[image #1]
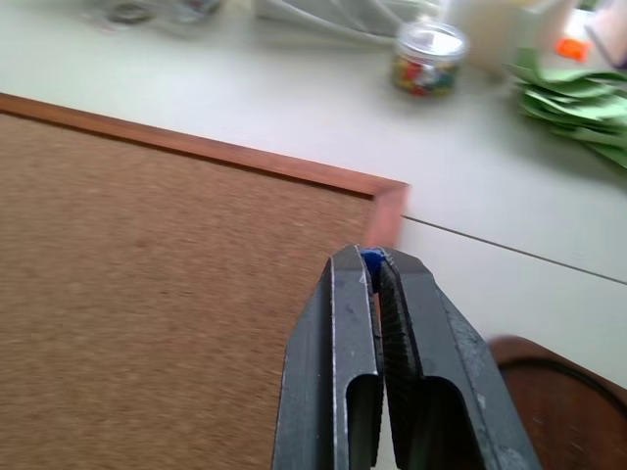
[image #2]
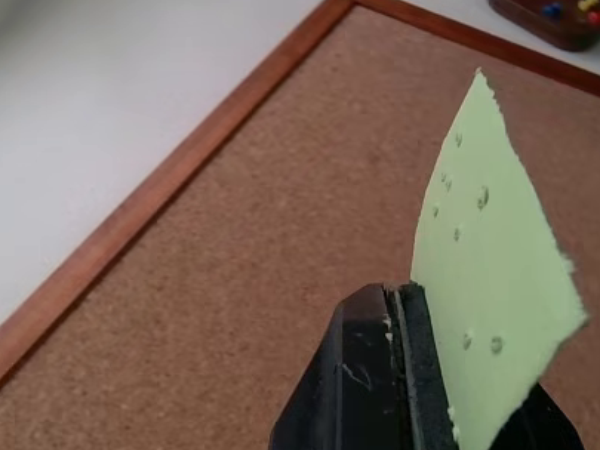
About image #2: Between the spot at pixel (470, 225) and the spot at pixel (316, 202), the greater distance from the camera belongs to the spot at pixel (316, 202).
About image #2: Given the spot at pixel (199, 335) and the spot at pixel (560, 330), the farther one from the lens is the spot at pixel (199, 335).
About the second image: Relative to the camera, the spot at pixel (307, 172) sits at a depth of 30.4 centimetres.
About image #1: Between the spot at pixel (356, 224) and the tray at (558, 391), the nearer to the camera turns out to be the tray at (558, 391).
